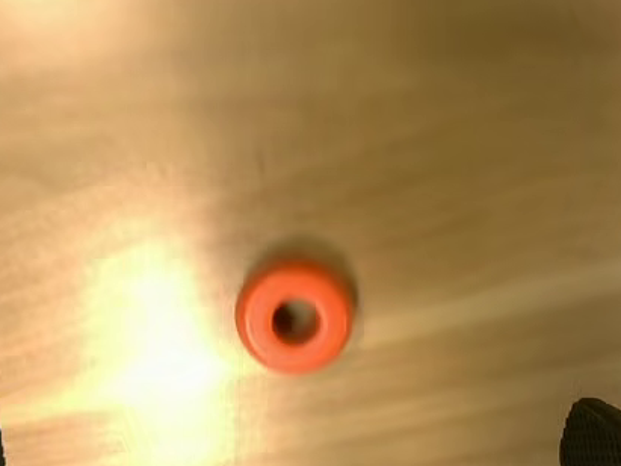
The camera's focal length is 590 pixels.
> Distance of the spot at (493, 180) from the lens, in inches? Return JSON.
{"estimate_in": 8.8}
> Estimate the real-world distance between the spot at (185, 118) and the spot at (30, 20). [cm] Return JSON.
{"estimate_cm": 6.5}
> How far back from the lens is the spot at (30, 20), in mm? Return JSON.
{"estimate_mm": 205}
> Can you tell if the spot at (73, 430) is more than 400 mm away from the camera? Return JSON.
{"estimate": false}
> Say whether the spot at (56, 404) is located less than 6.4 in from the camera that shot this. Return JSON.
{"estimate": false}
